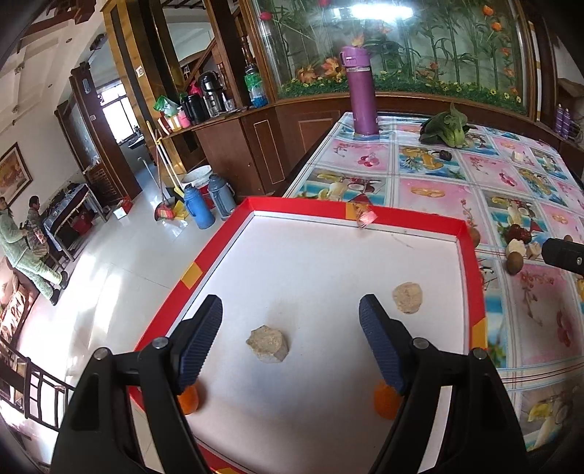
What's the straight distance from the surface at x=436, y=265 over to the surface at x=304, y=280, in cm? 13.0 centimeters
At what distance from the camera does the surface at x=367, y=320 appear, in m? 0.099 meters
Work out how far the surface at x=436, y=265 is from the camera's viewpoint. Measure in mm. 182 millimeters
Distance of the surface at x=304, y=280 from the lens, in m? 0.204 meters
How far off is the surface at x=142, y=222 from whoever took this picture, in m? 2.118 meters
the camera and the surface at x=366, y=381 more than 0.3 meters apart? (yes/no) no
